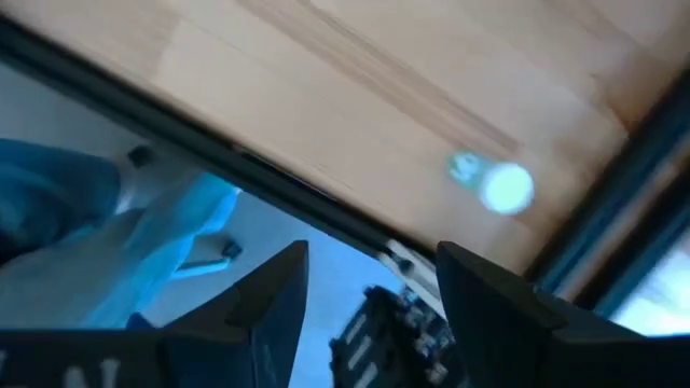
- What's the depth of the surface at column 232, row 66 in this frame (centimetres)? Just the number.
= 21.7
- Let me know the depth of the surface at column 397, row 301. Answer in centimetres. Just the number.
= 42.7
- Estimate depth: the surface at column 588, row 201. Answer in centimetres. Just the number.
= 25.2
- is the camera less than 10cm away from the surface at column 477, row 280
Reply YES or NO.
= YES.
